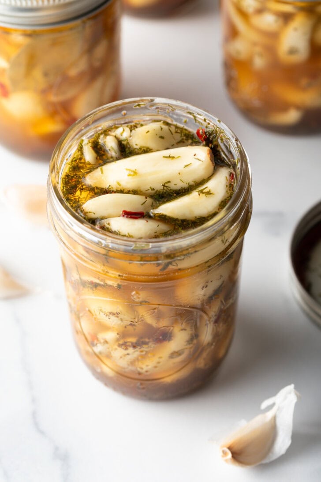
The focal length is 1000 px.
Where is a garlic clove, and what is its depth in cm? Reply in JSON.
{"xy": [156, 171], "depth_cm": 34.4}
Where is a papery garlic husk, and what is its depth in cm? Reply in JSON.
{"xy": [263, 433], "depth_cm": 37.1}
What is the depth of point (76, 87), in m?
0.444
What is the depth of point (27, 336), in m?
0.416
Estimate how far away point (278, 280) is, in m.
0.435
